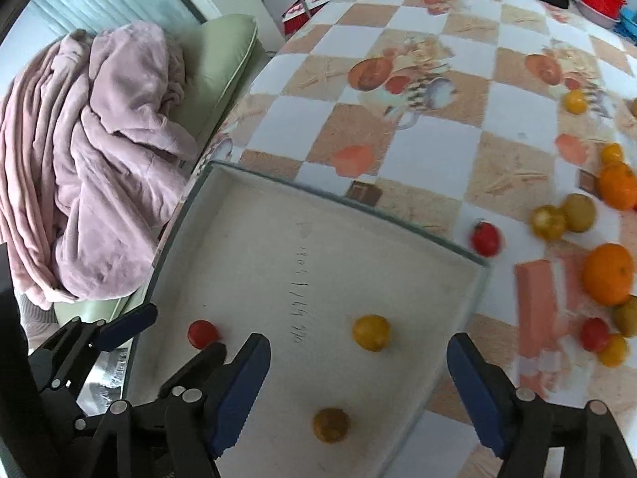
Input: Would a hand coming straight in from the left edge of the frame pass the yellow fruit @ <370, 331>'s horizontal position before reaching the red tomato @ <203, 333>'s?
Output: No.
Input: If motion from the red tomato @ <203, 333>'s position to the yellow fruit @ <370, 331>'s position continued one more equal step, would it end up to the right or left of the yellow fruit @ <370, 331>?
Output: Right.
